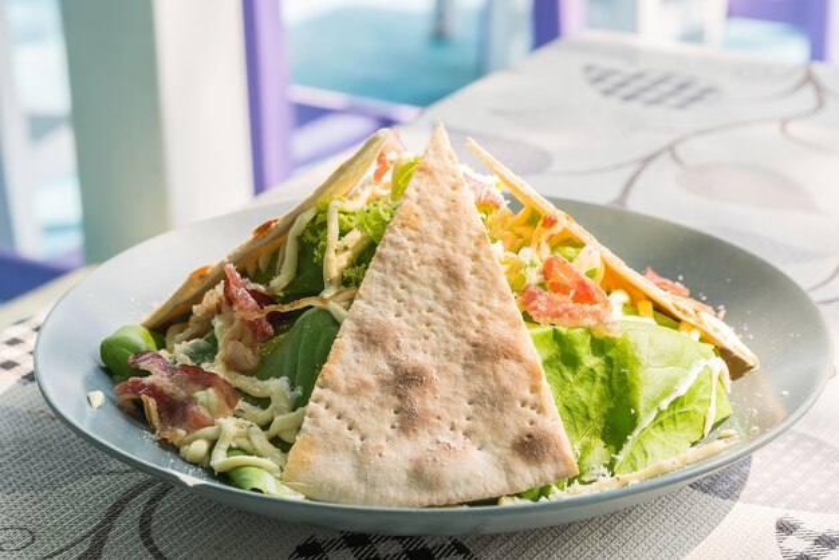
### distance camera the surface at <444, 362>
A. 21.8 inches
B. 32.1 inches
A

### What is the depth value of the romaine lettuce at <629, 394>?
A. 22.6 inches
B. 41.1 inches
A

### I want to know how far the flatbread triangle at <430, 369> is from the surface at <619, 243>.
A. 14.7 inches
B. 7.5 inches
B

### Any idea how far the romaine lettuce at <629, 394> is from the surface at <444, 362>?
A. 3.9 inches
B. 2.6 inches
B

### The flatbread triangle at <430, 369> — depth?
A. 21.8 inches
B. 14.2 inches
A

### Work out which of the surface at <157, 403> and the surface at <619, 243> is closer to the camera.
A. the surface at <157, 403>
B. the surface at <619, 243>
A

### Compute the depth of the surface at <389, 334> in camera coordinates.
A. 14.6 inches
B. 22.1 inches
B

